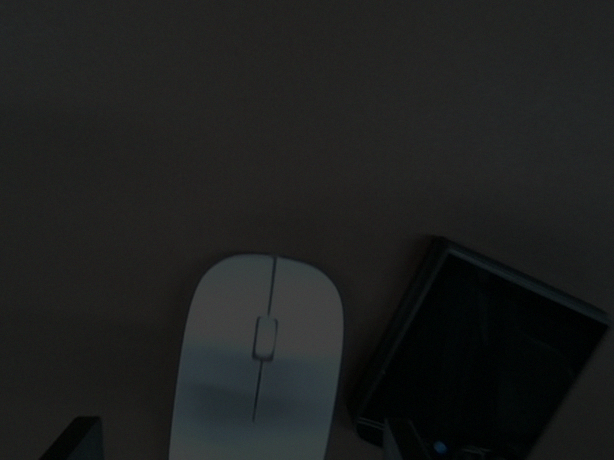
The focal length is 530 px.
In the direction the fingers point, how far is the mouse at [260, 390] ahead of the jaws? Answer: Approx. 2.0 cm.
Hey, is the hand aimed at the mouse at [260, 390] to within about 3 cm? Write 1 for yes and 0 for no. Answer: 1
